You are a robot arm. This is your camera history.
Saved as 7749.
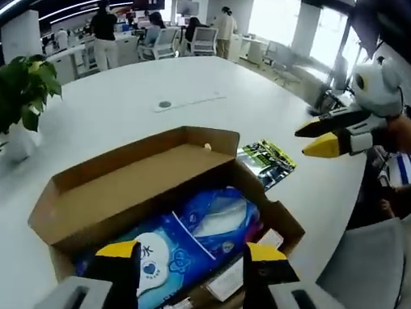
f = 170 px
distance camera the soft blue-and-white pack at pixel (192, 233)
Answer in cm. 20.5
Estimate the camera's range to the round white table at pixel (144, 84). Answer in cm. 62.9
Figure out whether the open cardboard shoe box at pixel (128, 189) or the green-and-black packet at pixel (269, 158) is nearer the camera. open cardboard shoe box
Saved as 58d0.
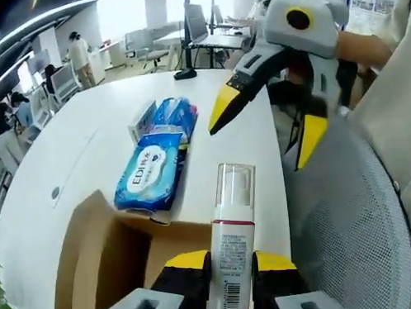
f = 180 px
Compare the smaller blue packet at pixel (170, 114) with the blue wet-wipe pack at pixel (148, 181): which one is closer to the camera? blue wet-wipe pack
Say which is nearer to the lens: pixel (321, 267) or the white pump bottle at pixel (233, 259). white pump bottle at pixel (233, 259)
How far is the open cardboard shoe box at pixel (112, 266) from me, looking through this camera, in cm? 17.9
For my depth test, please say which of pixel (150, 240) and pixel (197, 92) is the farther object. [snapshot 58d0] pixel (197, 92)
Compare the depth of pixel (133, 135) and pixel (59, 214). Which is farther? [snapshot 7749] pixel (133, 135)
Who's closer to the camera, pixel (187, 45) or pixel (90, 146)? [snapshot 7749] pixel (90, 146)
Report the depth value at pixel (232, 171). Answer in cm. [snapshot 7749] 26.4
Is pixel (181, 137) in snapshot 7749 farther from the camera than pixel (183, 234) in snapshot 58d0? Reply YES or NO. YES
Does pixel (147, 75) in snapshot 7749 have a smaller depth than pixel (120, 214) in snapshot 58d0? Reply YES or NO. NO
